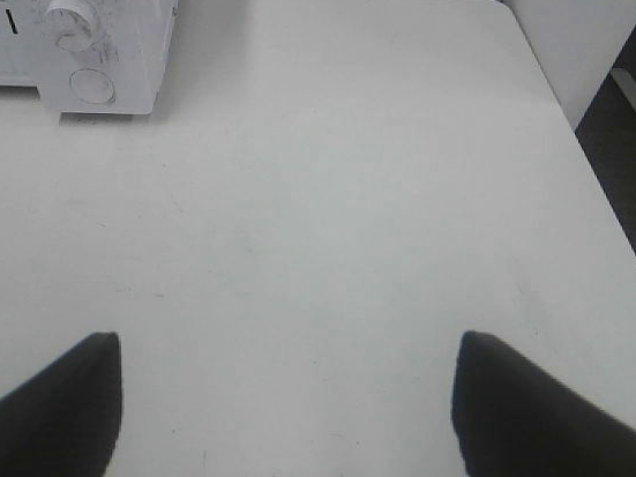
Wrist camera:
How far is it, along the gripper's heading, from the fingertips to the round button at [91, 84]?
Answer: 39.6 cm
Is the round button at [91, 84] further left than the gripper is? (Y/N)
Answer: Y
